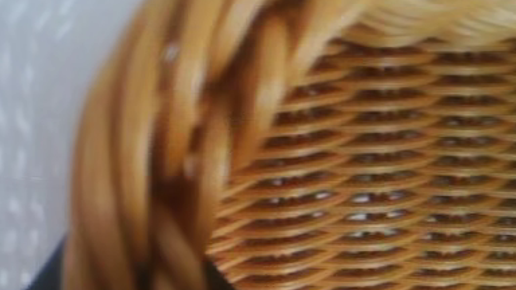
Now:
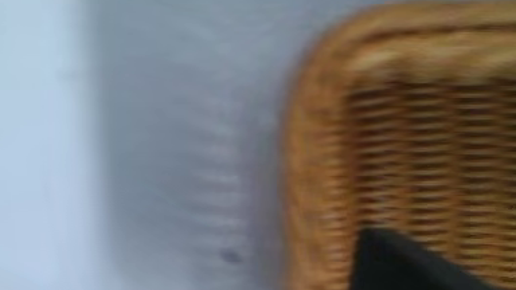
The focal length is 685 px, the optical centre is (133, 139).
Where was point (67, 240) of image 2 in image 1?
out of view
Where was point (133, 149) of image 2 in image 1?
out of view
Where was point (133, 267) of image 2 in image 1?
out of view
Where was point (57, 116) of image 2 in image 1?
out of view
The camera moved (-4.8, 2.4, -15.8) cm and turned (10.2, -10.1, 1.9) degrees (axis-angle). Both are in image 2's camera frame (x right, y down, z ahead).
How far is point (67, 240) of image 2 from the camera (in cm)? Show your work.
In image 1: out of view, so can't triangulate
Depth ≈ 31.8 cm
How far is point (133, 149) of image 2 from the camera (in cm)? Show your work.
In image 1: out of view, so can't triangulate
Depth ≈ 31.0 cm
